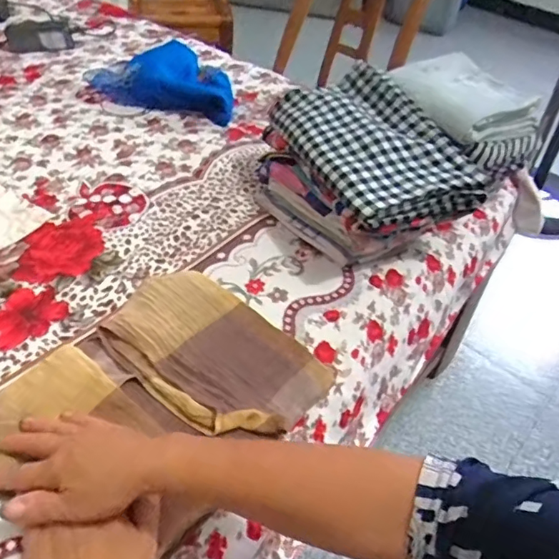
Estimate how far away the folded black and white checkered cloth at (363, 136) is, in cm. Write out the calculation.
Opposite edges: (304, 88), (436, 221)
Actual size ≈ 23.8 cm
Size in pixels = √((436 − 304)² + (221 − 88)²) = 187 px
Focal length ≈ 520 px
Depth = focal length × actual size ÷ size in pixels = 520 × 23.8 ÷ 187 = 66.2 cm
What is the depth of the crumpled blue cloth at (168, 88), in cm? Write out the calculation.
Opposite edges: (83, 76), (233, 107)
Actual size ≈ 29.5 cm
Size in pixels = √((233 − 83)² + (107 − 76)²) = 153 px
Depth = focal length × actual size ÷ size in pixels = 520 × 29.5 ÷ 153 = 100.3 cm
